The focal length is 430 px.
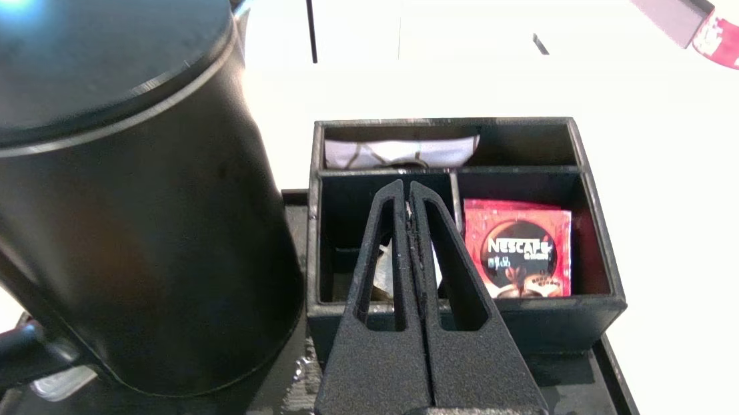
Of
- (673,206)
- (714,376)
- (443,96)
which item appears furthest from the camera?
(443,96)

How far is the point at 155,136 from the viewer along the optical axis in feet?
0.436

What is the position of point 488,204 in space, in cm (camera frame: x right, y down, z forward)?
(7.5, -0.2, 27.4)

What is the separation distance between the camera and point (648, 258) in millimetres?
314

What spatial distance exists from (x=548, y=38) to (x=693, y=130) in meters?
0.967

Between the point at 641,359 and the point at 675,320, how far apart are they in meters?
0.041

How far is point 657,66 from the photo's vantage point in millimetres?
471

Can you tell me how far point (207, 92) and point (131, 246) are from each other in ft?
0.200

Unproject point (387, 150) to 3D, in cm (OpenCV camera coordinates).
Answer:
(1.0, -3.3, 25.7)

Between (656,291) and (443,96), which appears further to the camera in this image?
(443,96)

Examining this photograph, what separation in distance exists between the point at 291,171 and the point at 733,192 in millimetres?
364

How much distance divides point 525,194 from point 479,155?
0.038m

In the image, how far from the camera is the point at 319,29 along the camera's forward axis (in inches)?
62.45

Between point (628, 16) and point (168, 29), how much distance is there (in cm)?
106.2

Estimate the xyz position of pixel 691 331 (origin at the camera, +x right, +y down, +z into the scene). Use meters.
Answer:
(0.208, 0.080, 0.277)

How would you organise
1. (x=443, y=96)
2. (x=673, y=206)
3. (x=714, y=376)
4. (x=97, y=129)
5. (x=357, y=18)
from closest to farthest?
(x=97, y=129), (x=714, y=376), (x=673, y=206), (x=443, y=96), (x=357, y=18)

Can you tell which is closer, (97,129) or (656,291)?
(97,129)

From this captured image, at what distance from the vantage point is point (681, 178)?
364 mm

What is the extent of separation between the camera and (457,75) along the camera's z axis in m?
0.462

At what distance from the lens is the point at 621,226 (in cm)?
33.2

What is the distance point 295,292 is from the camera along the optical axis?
0.266 m

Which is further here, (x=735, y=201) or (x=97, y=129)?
(x=735, y=201)

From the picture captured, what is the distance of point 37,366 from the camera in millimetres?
202
